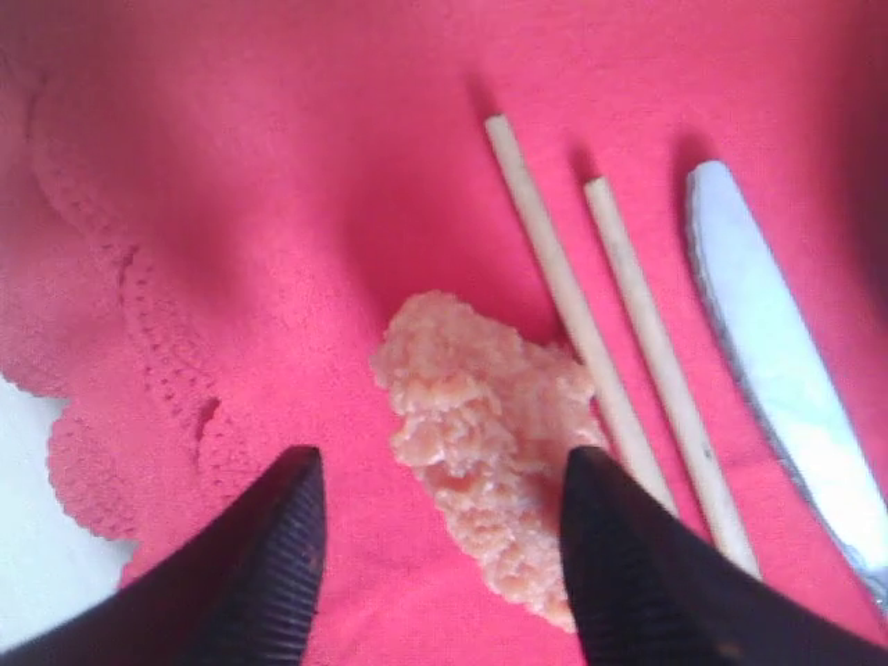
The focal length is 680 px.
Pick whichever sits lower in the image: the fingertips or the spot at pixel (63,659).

the spot at pixel (63,659)

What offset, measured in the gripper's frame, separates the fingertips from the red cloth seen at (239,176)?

1.6 inches to the left, 1.9 inches up, 1.5 inches forward

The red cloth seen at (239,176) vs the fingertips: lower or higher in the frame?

higher

